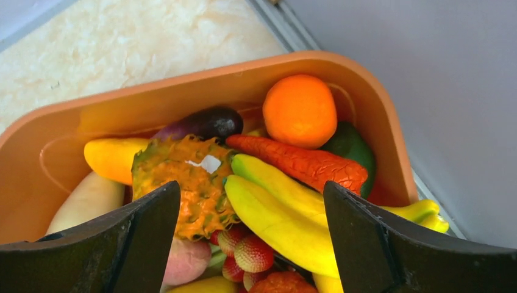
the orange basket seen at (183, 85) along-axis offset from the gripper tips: 12.3 centimeters
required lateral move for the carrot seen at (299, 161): right
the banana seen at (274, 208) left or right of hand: right
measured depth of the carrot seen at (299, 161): 22.8 centimeters
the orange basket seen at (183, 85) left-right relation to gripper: left
